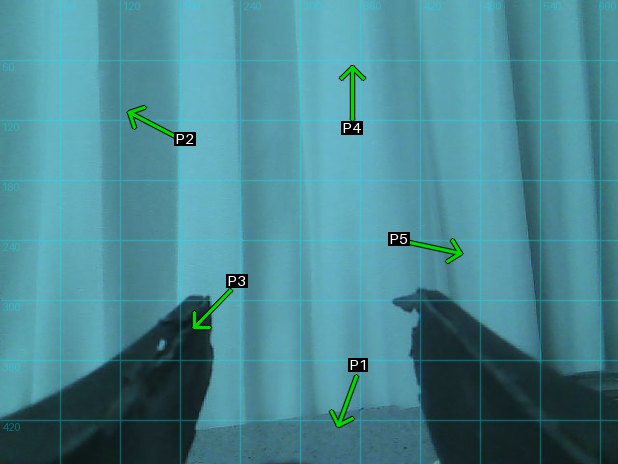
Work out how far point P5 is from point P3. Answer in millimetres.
618 millimetres
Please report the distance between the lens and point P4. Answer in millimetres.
640 millimetres
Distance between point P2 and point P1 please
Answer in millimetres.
493 millimetres
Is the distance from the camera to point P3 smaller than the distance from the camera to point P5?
Yes
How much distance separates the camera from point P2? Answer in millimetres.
636 millimetres
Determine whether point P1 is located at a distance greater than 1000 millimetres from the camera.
No
